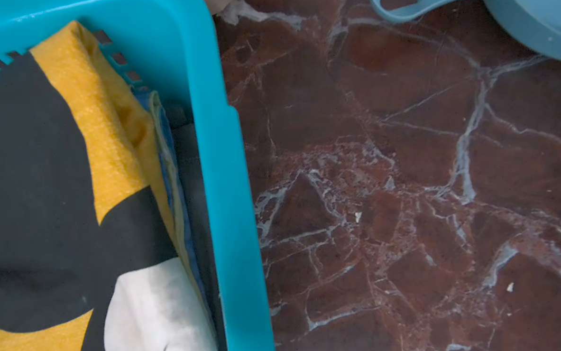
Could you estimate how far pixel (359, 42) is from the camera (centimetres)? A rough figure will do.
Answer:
23
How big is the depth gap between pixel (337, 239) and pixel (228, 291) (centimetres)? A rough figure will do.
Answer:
10
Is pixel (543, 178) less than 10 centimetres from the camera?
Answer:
no
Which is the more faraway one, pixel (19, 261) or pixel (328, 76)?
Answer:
pixel (328, 76)
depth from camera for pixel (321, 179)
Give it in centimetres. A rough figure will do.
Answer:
22
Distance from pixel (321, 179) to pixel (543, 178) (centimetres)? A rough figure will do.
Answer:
14
